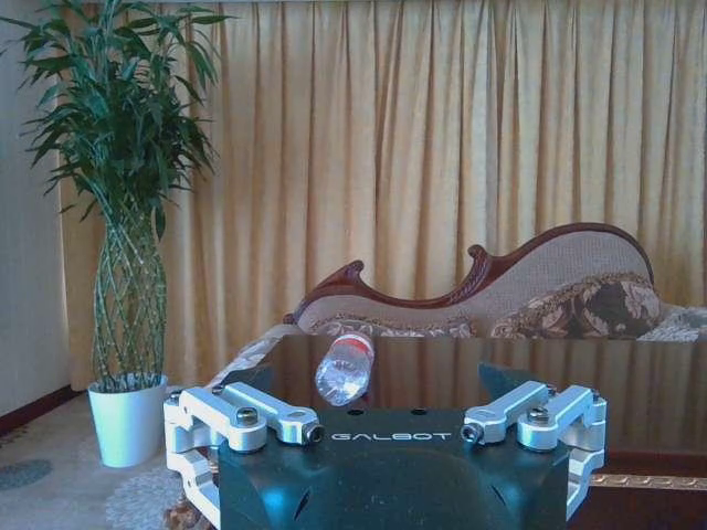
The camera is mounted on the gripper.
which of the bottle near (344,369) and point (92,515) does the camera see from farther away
Point (92,515)
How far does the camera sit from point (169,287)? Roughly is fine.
2.6 m
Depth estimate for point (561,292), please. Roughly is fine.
1.8 m
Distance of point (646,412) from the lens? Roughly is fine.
0.5 m
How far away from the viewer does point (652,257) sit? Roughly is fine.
2.5 m
